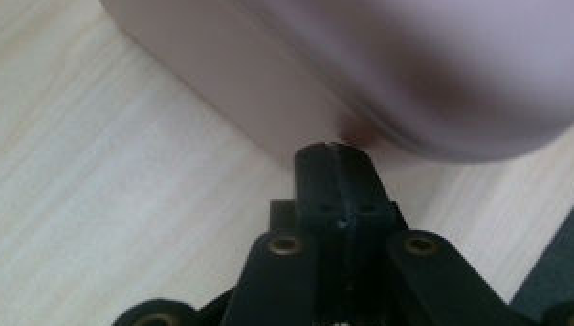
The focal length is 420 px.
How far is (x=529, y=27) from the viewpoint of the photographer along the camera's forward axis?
7.8 centimetres

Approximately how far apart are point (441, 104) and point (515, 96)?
0.046 ft

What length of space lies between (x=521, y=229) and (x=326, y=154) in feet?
0.546

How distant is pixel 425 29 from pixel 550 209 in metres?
0.194

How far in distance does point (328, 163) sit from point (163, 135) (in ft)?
0.400

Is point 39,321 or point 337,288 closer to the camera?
point 337,288

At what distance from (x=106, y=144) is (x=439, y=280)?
0.169m

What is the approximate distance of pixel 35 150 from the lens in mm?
187

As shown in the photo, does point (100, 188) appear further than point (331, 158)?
Yes

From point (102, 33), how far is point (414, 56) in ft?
0.549

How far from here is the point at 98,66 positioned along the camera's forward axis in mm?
195

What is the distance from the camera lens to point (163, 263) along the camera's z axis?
191 millimetres

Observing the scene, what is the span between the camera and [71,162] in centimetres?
18.9

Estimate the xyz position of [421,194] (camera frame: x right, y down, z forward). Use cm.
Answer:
(6.9, 1.6, 21.3)

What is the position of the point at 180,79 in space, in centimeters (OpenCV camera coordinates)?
(-5.1, -4.0, 20.0)

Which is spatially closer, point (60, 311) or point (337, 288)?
point (337, 288)

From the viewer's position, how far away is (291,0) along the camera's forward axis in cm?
8.6

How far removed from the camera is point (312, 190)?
3.42 inches

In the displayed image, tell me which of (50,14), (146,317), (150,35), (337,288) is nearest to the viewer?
(146,317)

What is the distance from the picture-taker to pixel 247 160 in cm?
20.2

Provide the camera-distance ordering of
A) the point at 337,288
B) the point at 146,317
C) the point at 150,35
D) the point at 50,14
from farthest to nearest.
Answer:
the point at 50,14
the point at 150,35
the point at 337,288
the point at 146,317

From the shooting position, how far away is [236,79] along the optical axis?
13.4cm

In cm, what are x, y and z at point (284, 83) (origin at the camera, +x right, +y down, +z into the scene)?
(-0.1, -1.9, 9.7)
